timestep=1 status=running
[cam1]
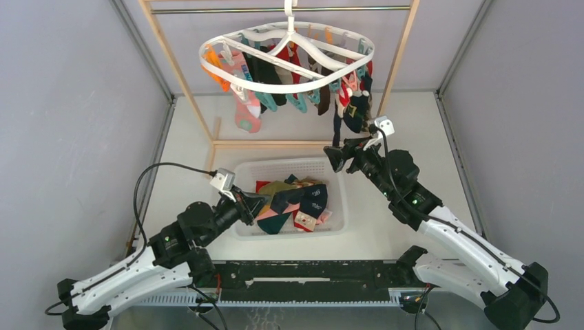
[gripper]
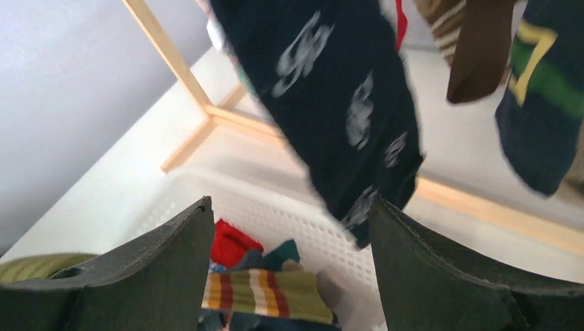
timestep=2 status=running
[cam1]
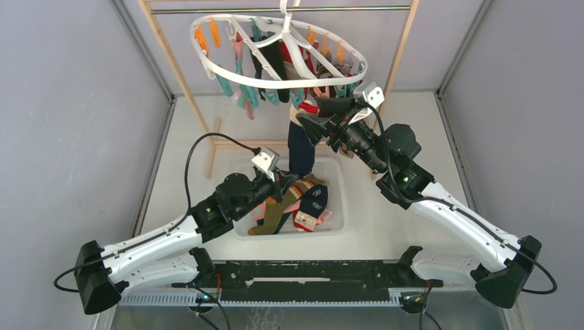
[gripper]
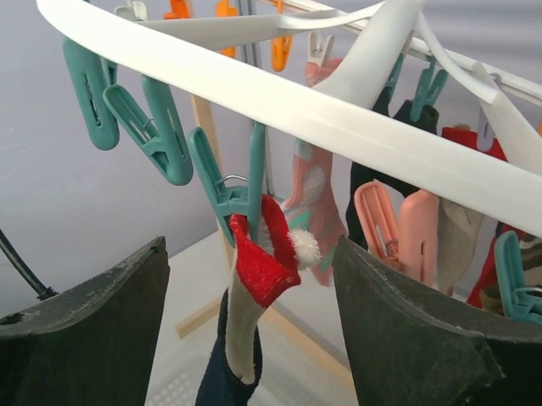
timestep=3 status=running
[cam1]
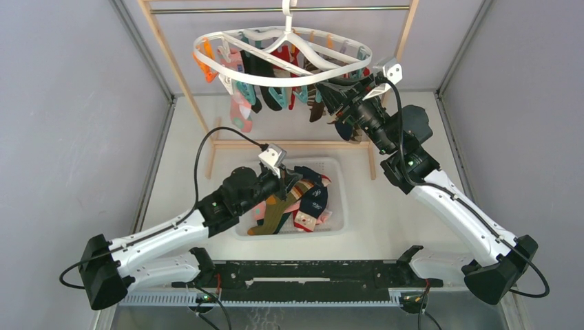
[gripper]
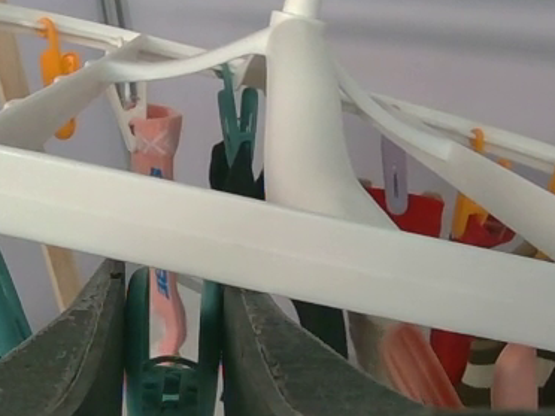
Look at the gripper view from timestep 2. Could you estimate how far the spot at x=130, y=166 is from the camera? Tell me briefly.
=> I'd estimate 76.5 cm.
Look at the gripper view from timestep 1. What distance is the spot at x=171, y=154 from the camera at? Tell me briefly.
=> It's about 62.8 cm away.
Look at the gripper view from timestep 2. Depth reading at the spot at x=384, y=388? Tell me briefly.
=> 9.4 cm or so.
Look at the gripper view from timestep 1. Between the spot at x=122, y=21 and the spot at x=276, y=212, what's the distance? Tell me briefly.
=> Estimated: 58.7 cm.
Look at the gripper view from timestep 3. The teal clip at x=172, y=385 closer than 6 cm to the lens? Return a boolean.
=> false
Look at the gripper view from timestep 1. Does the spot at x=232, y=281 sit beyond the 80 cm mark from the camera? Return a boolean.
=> false
